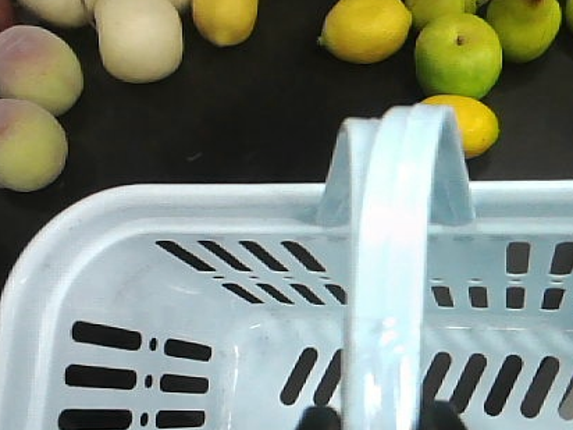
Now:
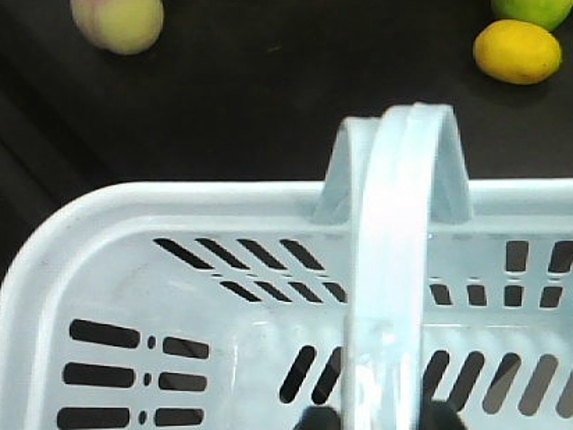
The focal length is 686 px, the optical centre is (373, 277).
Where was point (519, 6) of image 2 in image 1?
[447, 80]
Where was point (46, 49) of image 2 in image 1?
out of view
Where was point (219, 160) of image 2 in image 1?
hidden
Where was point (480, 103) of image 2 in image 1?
hidden
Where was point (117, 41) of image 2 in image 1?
[19, 182]
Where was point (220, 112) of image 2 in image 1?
hidden
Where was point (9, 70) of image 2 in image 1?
out of view
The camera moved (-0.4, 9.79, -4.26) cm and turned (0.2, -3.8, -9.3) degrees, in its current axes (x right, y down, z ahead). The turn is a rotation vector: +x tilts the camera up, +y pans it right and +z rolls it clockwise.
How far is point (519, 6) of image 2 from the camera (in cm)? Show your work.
In image 1: (447, 80)
Lens distortion: small
With the camera's turn undone = (447, 80) rotated by (-0.2, 3.8, 9.3) degrees = (524, 99)
Parallax in y = 99 - 6 = 93 px
Pixels from centre = 99 - 277 = -178 px
Depth = (focal length * move down - pixels from centre * move ahead) / parallax = (686 * 9.79 - (-178) * (-4.26)) / 93 = (6715.94 - 758.28) / 93 = 5957.66 / 93 = 64.1 cm
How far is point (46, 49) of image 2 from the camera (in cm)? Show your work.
In image 1: out of view, so can't triangulate
Estimated depth ~ 68.0 cm
